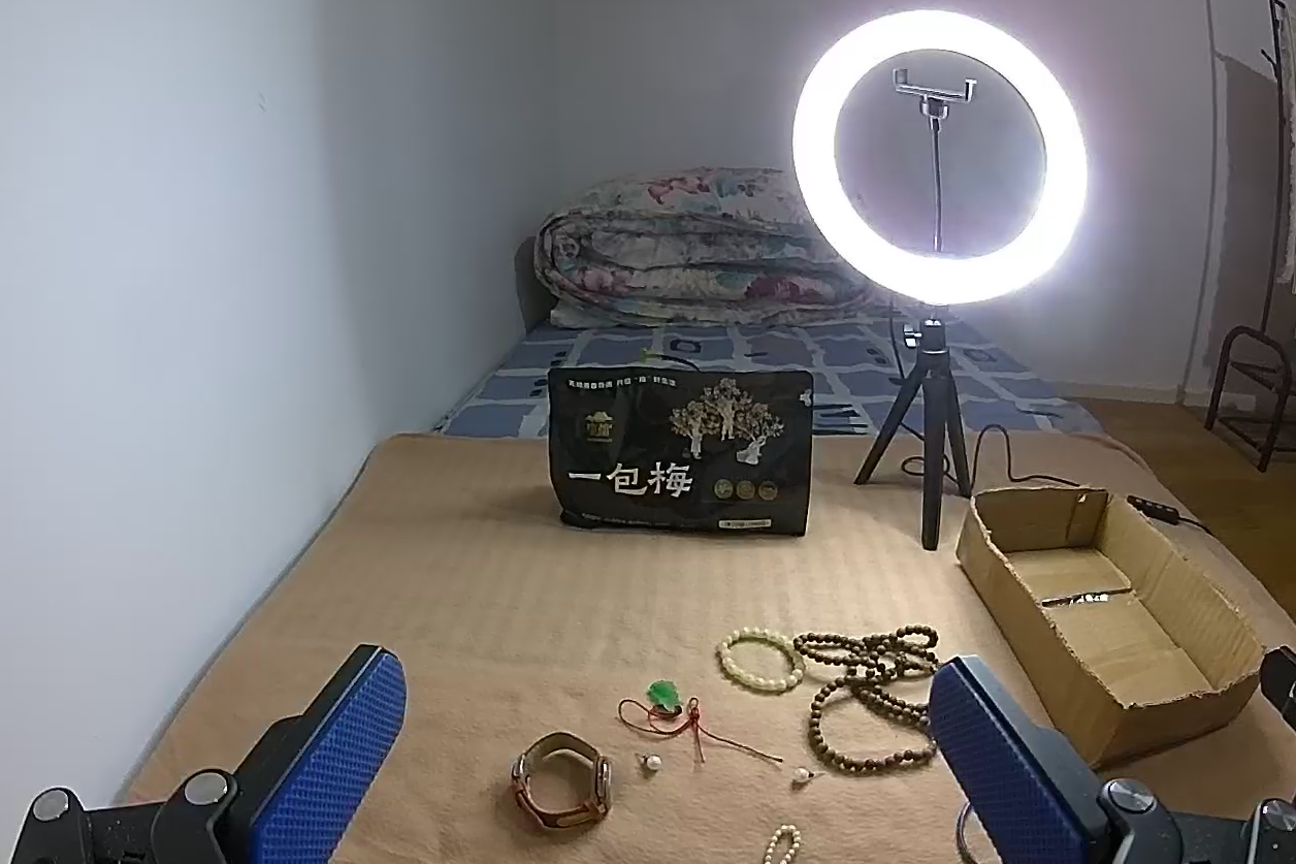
**Is it wrong to say that the brown watch at (586,813) sits right of the tripod at (930,375) from the camera's point of view?**
Yes.

**If I put my fingers on the right side of the tripod at (930,375), from the camera's view, are they between the tripod at (930,375) and the brown watch at (586,813)?**
No.

